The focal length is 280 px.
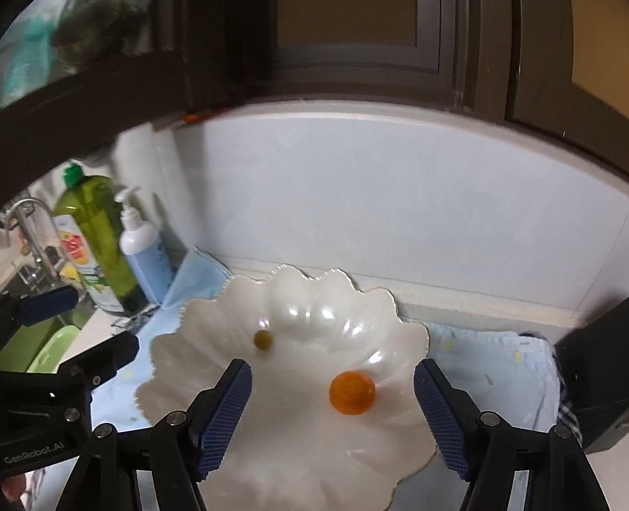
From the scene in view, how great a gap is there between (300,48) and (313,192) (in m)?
0.244

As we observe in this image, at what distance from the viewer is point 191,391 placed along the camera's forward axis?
0.832ft

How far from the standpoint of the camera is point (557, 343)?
0.886 ft

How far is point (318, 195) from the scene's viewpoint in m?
0.291

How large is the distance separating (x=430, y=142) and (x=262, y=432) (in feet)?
1.051

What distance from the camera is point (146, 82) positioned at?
0.611 feet

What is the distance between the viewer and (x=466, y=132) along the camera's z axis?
0.679ft

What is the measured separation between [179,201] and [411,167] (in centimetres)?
29.5

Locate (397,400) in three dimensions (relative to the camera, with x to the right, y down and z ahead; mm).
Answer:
(78, 137, 229)

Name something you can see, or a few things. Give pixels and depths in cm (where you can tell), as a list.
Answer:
- orange mandarin (352,392): 23.2 cm
- scalloped pearly white bowl (284,472): 19.4 cm
- white wall (374,211): 28.3 cm
- much smaller yellow-green fruit (262,339): 31.0 cm
- light green tray (55,348)

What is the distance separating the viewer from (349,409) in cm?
23.1

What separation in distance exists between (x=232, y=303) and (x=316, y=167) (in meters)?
0.185

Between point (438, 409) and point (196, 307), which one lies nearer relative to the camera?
point (438, 409)

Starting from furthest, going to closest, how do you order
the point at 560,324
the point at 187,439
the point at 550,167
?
the point at 560,324, the point at 550,167, the point at 187,439

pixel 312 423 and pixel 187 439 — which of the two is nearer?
pixel 187 439

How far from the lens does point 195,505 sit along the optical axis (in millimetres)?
38

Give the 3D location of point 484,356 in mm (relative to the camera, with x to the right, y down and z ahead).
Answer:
(207, 119, 274)

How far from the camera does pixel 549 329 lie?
0.890ft
